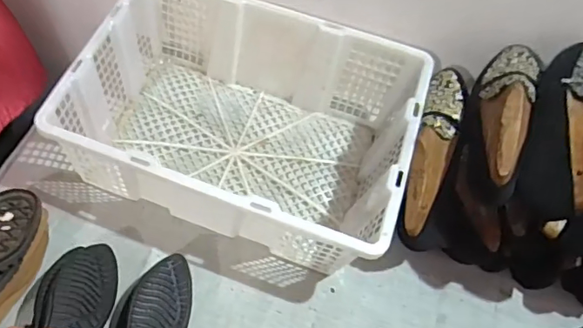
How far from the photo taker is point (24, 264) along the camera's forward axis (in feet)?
2.136

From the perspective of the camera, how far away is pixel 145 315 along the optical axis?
1.992ft

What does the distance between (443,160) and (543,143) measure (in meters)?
0.111

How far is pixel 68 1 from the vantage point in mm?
920

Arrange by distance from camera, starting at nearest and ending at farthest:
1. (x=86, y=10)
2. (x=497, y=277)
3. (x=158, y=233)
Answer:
1. (x=158, y=233)
2. (x=497, y=277)
3. (x=86, y=10)

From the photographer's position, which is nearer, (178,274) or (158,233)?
(178,274)

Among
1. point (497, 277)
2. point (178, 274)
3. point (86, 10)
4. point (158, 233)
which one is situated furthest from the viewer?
point (86, 10)

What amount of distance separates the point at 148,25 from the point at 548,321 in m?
0.752

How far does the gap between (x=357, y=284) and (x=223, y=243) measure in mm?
202

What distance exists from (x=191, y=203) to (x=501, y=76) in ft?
1.452

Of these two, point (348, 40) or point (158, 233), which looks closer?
point (158, 233)

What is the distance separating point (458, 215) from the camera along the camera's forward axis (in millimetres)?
740

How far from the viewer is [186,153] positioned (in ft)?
2.664

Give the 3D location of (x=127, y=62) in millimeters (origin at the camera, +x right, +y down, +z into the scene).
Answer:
(-267, -165, 805)

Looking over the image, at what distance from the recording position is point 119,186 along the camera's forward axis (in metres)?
0.737

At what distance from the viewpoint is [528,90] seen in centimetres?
68.1

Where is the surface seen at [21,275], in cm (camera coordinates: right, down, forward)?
(-37.3, 15.3, 64.4)

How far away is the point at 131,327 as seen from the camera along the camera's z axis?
0.596 meters

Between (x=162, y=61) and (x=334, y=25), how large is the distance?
1.033ft

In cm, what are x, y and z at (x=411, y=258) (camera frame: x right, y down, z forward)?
(17.2, 14.2, 78.2)

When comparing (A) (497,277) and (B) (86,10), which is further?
(B) (86,10)

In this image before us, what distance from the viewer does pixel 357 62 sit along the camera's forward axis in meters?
0.832

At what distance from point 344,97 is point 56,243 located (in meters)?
0.520
